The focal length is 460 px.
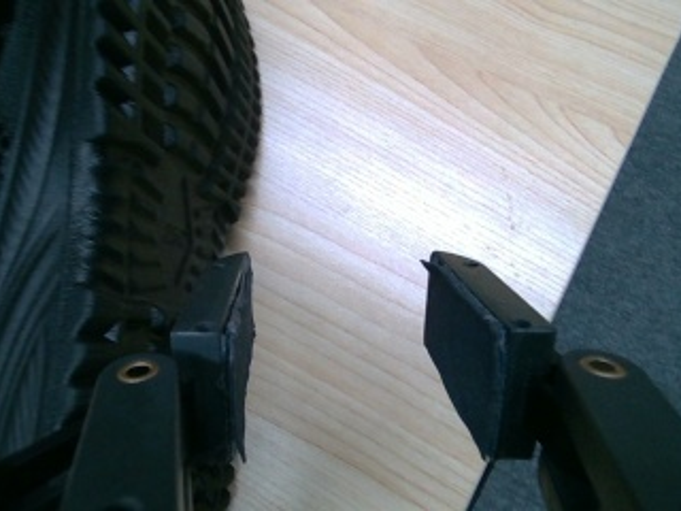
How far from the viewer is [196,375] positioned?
71 millimetres

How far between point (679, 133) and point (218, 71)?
1.03 meters

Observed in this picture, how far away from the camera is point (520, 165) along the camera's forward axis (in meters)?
0.21

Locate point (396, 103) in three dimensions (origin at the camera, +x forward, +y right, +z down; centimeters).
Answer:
(21.4, 2.5, -7.0)

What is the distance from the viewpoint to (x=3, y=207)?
0.354 ft

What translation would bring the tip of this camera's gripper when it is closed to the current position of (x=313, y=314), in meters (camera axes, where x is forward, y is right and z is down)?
(0.075, -0.010, 0.017)

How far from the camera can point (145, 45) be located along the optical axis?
0.398 feet

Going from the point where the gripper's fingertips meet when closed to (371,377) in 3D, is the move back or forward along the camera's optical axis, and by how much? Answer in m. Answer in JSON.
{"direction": "forward", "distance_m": 0.070}

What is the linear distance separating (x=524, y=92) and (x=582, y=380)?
18.2 cm

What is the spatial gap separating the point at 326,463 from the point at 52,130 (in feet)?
0.47

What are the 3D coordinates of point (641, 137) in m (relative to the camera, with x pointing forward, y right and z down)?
(0.915, 0.564, -0.222)

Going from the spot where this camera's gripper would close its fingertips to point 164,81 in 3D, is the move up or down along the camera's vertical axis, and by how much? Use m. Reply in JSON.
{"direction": "up", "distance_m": 0.057}

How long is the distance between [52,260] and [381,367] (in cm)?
12.3

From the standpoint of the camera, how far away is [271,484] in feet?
0.56

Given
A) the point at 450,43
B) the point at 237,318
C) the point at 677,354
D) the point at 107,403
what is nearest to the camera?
the point at 107,403

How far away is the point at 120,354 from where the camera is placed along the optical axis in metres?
0.11

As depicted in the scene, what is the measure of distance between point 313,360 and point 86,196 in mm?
107

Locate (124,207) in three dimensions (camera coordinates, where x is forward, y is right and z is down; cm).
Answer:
(11.5, -5.6, -1.2)

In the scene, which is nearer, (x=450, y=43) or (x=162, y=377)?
(x=162, y=377)

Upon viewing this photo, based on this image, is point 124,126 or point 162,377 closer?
point 162,377

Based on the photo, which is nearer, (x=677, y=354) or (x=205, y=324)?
(x=205, y=324)

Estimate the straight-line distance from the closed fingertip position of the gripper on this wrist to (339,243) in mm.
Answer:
84

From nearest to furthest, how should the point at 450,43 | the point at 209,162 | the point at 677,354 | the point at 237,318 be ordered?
the point at 237,318, the point at 209,162, the point at 450,43, the point at 677,354

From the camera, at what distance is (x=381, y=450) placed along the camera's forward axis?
175 mm

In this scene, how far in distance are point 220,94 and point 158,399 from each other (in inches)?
5.04

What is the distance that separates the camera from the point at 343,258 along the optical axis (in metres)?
0.19

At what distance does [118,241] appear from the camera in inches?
4.42
